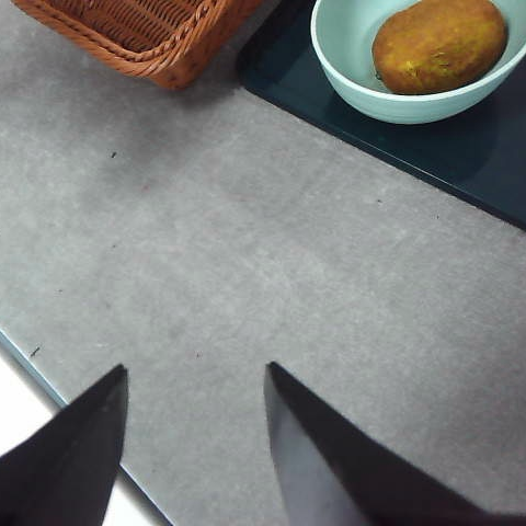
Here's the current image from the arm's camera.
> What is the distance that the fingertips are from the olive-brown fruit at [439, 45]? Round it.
26 centimeters in a straight line.
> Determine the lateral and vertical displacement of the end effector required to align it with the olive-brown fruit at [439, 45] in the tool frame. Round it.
You'd move 14 centimeters right and 8 centimeters up.
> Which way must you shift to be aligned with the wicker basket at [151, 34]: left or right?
The wicker basket at [151, 34]? left.
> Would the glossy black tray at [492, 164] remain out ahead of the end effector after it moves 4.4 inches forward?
Yes.
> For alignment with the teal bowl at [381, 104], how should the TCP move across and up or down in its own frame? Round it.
Aligning the claw with the teal bowl at [381, 104] in gripper coordinates takes 10 centimeters right and 5 centimeters up.
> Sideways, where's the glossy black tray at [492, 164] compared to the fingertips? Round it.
About 17 centimeters right.
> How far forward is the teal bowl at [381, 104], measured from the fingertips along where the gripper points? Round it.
Around 18 centimeters forward.
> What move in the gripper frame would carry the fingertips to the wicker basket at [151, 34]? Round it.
Shift 3 centimeters left, 10 centimeters up and 34 centimeters forward.
